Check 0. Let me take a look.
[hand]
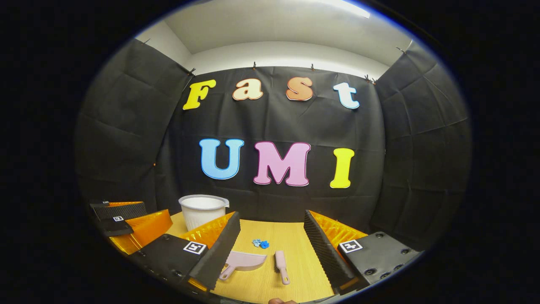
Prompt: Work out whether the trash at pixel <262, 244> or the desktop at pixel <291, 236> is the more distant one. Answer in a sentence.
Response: In terms of distance to the camera, between the trash at pixel <262, 244> and the desktop at pixel <291, 236> the larger belongs to the desktop.

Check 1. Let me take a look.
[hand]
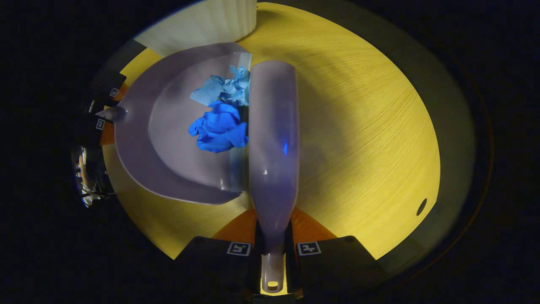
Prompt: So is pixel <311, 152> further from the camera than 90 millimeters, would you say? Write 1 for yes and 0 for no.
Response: 1

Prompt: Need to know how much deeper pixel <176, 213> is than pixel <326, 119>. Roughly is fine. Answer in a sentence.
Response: Subtracting the depth of pixel <326, 119> from that of pixel <176, 213> gives 42 millimeters.

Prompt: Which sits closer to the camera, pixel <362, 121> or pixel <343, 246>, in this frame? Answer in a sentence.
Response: Between pixel <362, 121> and pixel <343, 246>, the lens is nearest to pixel <343, 246>.

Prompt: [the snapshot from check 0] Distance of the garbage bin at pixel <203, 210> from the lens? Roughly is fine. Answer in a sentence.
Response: The camera depth at the garbage bin at pixel <203, 210> is 407 millimeters.

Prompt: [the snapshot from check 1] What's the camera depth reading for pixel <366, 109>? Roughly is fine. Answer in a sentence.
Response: The image puts pixel <366, 109> at a depth of 124 millimeters.

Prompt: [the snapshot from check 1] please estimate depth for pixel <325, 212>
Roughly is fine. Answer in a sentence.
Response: The distance from the camera to pixel <325, 212> is 143 millimeters.

